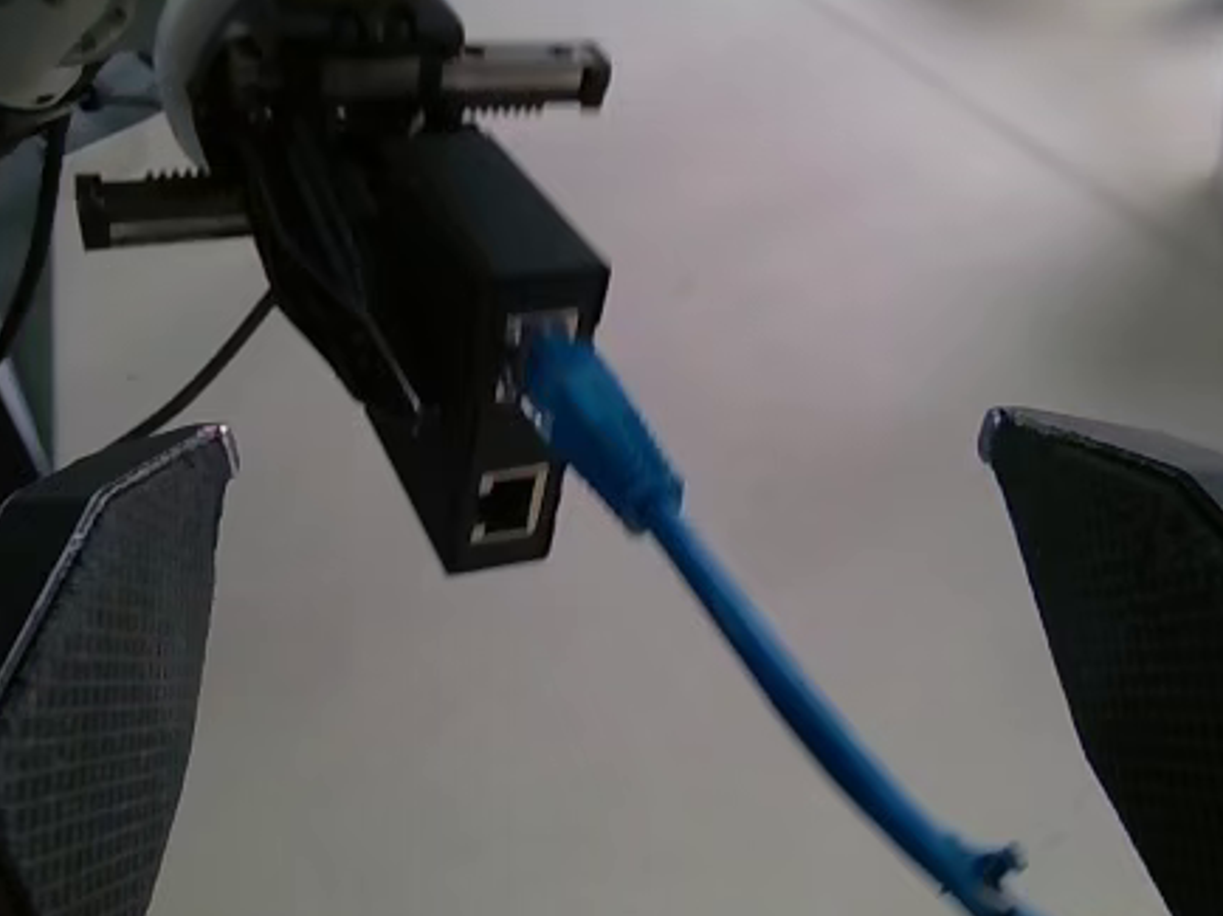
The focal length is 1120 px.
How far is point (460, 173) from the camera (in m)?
0.175
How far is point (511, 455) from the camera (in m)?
0.166
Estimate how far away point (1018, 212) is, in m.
0.410
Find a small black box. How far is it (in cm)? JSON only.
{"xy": [486, 263], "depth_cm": 15.0}
